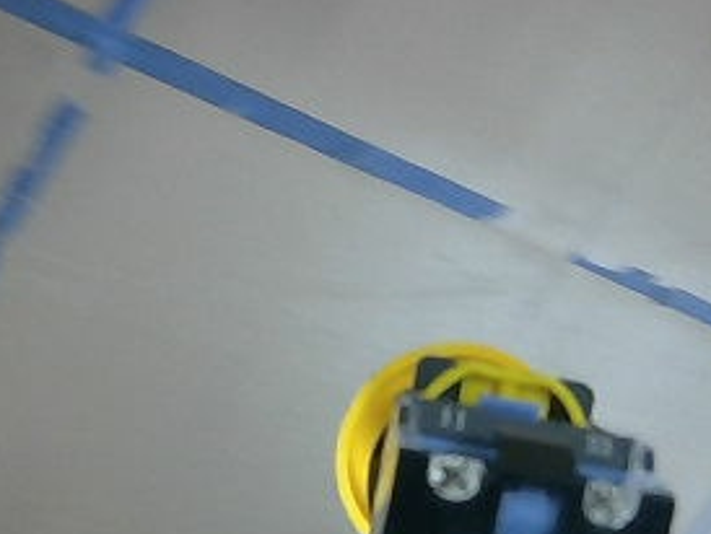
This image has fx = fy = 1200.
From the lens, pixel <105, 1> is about 13.8 inches away.
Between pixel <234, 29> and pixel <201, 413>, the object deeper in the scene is pixel <201, 413>.
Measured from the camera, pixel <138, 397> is 17.2 inches away.
